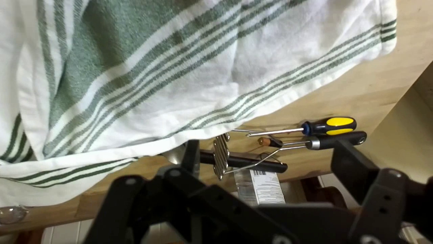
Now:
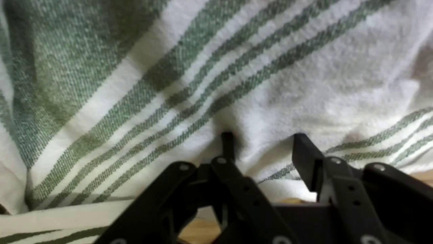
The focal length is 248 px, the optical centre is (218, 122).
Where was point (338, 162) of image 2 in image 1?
on the gripper
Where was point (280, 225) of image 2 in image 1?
on the gripper
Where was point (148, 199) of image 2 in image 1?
on the gripper
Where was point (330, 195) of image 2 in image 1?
on the gripper
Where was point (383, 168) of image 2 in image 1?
on the gripper
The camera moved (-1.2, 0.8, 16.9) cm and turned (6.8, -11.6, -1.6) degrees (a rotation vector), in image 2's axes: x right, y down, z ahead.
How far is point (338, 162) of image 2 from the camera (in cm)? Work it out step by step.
Same point in image 1: it moves with the camera, so can't triangulate
Estimated depth ~ 12.4 cm
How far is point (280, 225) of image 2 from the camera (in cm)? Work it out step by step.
Same point in image 1: it moves with the camera, so can't triangulate
Estimated depth ~ 7.4 cm
